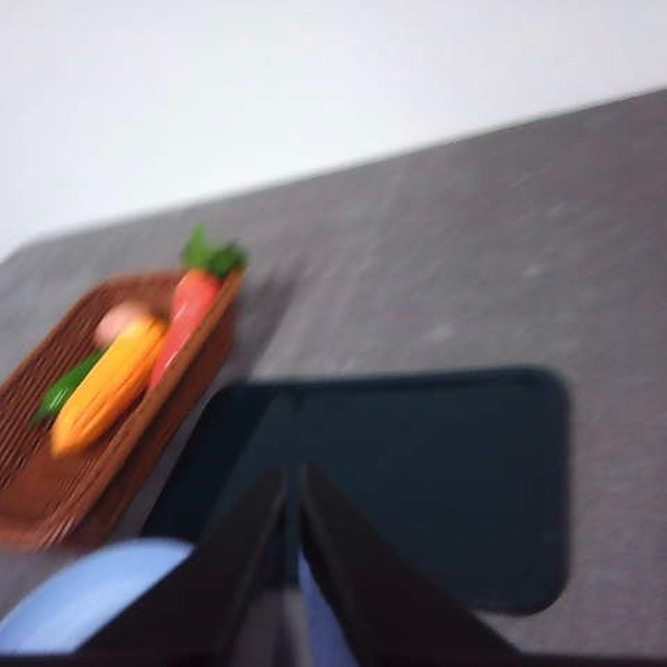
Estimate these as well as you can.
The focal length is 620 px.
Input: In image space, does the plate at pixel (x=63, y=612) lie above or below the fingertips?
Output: below
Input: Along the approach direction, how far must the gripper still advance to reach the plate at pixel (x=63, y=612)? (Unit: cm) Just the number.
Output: 19.4
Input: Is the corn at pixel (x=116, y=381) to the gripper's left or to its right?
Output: left
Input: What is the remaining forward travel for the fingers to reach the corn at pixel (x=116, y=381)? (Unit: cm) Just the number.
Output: 35.9
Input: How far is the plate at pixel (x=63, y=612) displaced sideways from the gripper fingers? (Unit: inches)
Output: left by 5.5
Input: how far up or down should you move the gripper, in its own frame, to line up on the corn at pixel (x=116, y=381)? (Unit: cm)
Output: down by 15.1
